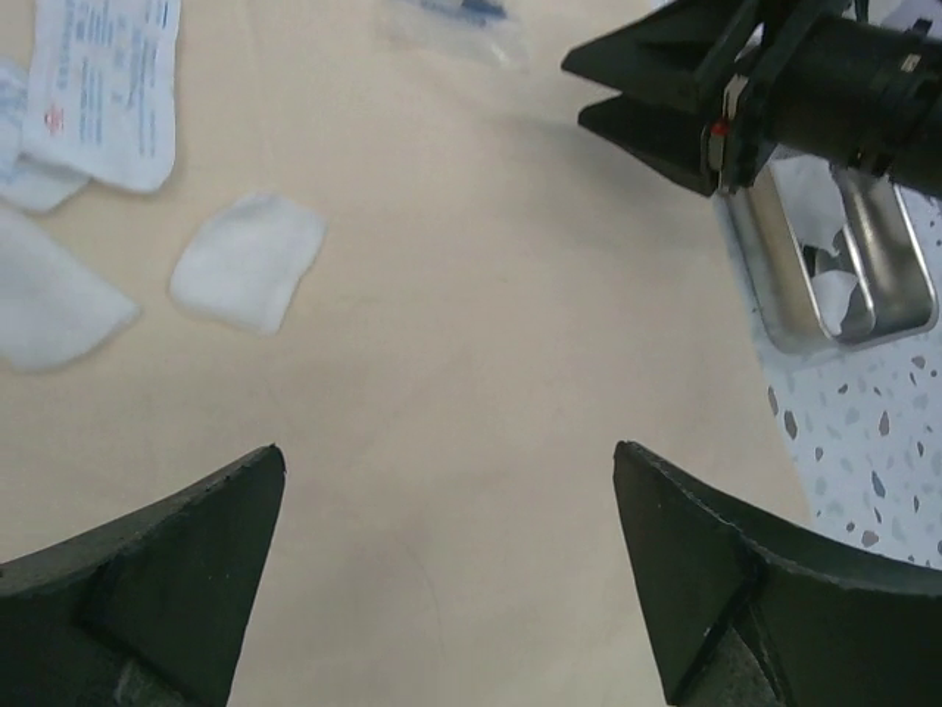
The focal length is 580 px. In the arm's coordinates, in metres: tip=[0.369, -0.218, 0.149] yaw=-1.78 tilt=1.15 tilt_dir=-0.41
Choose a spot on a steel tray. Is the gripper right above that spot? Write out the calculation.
Steel tray: at (780, 302)
Going straight down, the gripper lands at: (341, 480)
Gap right in the picture ≈ 0.296 m
Gap up in the picture ≈ 0.130 m
Picture right, in the arm's axes = (cos(yaw), sin(yaw)) = (cos(-1.78), sin(-1.78)) = (-0.208, -0.978)
Picture up, in the arm's axes = (-sin(yaw), cos(yaw)) = (0.978, -0.208)
Move = gap right · picture right + gap up · picture up = 0.296 · (-0.208, -0.978) + 0.130 · (0.978, -0.208) = (0.066, -0.317) m
Goal = tip + move = (0.369, -0.218) + (0.066, -0.317) = (0.435, -0.535) m
Length of the move = √(0.066² + (-0.317)²) = 0.324 m
Lined up (within 0.02 m)? 0.324 ≥ 0.02, so no
